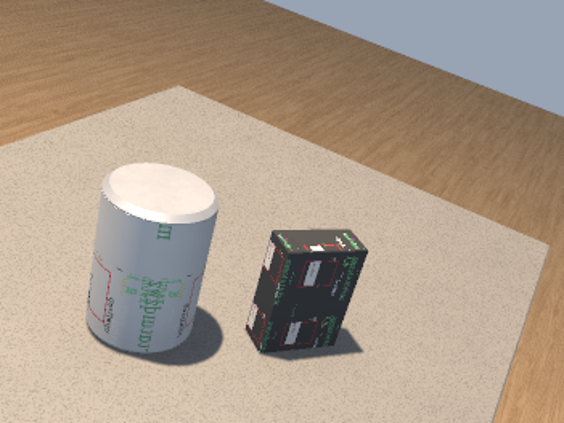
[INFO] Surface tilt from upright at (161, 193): 90°
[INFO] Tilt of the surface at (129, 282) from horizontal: 90°
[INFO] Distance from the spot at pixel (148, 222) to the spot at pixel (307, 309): 14cm
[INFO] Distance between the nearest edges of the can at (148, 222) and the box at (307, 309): 4cm
